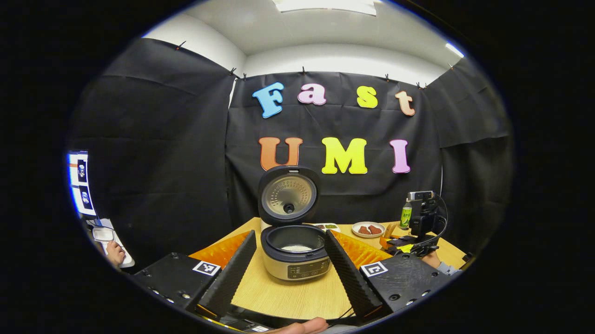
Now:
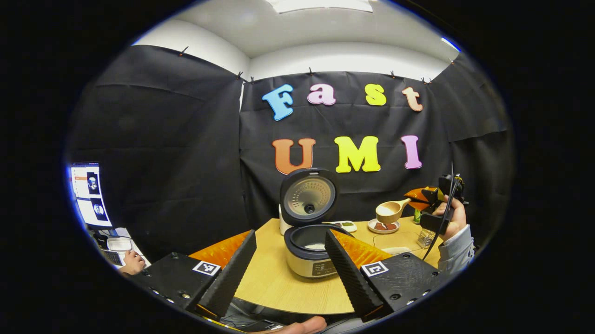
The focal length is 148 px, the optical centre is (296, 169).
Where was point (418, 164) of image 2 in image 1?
[406, 169]
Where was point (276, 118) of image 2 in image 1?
[264, 115]
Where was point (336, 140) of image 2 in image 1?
[324, 140]
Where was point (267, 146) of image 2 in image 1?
[253, 144]
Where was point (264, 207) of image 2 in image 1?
[247, 205]
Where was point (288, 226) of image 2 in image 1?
[266, 226]
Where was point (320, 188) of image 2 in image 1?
[300, 187]
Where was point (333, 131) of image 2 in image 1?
[321, 131]
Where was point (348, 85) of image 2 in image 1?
[340, 86]
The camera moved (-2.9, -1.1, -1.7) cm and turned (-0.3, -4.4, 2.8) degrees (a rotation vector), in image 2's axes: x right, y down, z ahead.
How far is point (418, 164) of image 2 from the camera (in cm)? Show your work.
Match in image 1: (406, 169)
Lens distortion: too large to triangulate
Depth ≈ 87.6 cm
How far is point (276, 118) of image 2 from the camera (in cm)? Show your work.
Match in image 1: (264, 115)
Lens distortion: too large to triangulate
Depth ≈ 111.9 cm
